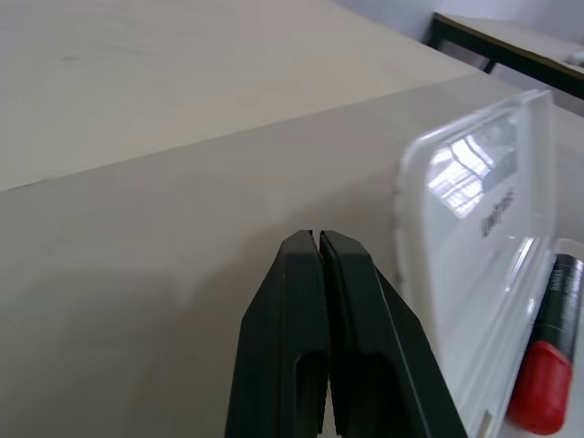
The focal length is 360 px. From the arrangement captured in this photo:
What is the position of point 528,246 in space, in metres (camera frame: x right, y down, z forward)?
(0.135, 0.015, 0.204)

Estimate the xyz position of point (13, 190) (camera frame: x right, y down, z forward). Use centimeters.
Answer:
(-12.2, -1.3, 15.6)

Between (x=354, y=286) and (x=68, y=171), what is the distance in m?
0.165

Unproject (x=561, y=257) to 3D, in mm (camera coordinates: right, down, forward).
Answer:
(159, 22, 211)

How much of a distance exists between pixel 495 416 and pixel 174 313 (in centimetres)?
12.2

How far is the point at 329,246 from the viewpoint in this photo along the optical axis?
0.083m

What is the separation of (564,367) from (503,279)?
4.4cm

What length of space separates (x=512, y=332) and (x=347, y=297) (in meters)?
0.131

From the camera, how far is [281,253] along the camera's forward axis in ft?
0.261

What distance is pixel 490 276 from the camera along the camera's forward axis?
16.7cm

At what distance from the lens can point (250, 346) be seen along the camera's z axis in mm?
61

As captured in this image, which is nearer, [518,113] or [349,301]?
[349,301]

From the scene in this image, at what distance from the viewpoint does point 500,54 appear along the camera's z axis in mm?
1041

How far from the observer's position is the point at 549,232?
0.227 m

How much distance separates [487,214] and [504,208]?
0.023 meters

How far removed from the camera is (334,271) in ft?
0.241

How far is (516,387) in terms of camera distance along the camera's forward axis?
0.453 feet

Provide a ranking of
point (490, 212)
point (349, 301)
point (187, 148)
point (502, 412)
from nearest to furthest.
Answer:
point (349, 301) → point (502, 412) → point (490, 212) → point (187, 148)

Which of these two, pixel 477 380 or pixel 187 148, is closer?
pixel 477 380

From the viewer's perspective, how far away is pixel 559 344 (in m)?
0.152

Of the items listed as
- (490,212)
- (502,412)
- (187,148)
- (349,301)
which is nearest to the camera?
(349,301)

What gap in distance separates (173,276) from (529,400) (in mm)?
141

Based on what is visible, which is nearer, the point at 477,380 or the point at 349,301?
the point at 349,301
